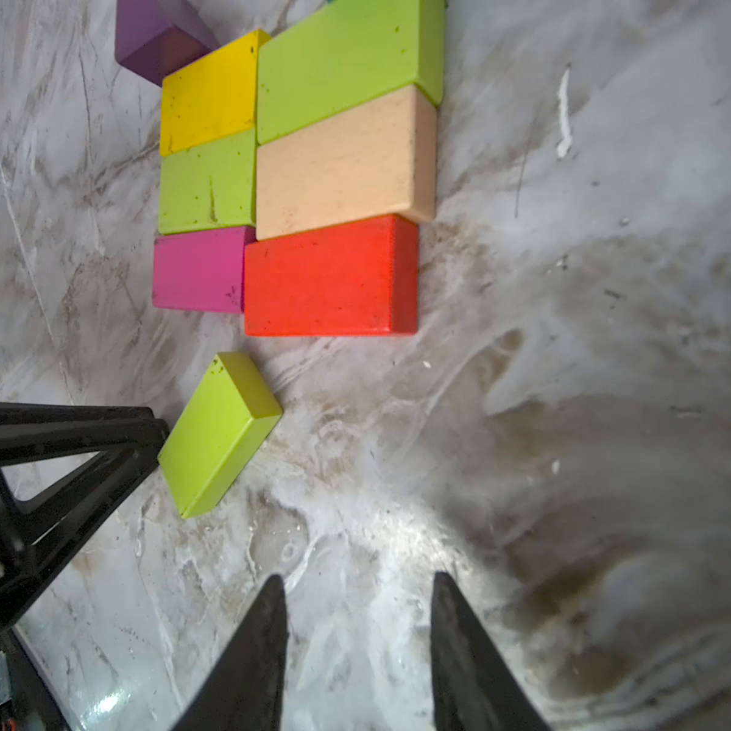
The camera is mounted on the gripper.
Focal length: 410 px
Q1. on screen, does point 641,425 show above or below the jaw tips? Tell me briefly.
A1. In the photo, point 641,425 is above the jaw tips.

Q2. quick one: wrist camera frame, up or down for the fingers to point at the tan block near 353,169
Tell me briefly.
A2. Should be up.

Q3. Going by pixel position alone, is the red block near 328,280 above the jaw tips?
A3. Yes.

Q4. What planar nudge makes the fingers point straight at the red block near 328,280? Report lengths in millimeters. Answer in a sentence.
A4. That's 10 millimetres to the left and 55 millimetres up.

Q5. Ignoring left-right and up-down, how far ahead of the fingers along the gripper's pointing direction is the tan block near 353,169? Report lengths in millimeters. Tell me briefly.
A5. About 60 millimetres, forward only.

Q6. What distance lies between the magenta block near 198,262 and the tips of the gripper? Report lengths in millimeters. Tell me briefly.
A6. About 121 millimetres straight-line.

